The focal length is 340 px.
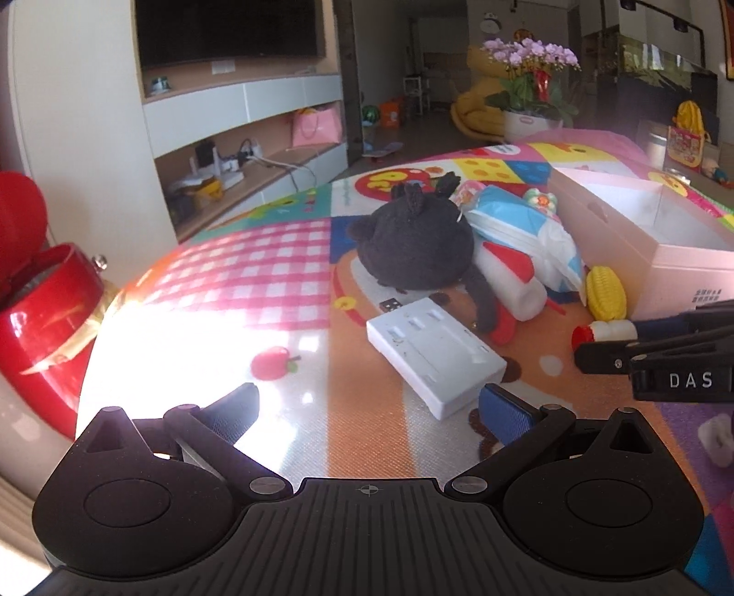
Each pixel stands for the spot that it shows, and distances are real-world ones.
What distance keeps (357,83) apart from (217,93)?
1.622 meters

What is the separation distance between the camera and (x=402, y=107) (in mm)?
4241

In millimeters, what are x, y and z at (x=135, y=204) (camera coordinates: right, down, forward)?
(-715, -303, 846)

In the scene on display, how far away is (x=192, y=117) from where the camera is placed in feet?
3.268

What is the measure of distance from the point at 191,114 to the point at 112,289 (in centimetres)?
88.9

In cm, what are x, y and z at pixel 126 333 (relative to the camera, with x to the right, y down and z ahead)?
(-21.9, 2.8, 25.5)

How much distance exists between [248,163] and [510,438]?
6.464 ft

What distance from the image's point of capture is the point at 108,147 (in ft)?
2.276

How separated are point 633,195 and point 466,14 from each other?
6.074 metres

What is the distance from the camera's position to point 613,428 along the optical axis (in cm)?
7.3

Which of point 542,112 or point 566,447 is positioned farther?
point 542,112

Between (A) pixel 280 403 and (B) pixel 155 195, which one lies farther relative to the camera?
(B) pixel 155 195

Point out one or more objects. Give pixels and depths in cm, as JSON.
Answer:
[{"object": "large yellow plush", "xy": [477, 109], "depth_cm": 168.2}]

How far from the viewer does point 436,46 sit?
4614mm

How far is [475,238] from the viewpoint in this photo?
0.243m

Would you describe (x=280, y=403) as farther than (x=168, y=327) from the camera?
No

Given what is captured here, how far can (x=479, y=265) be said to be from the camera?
0.772ft

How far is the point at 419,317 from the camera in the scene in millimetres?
209
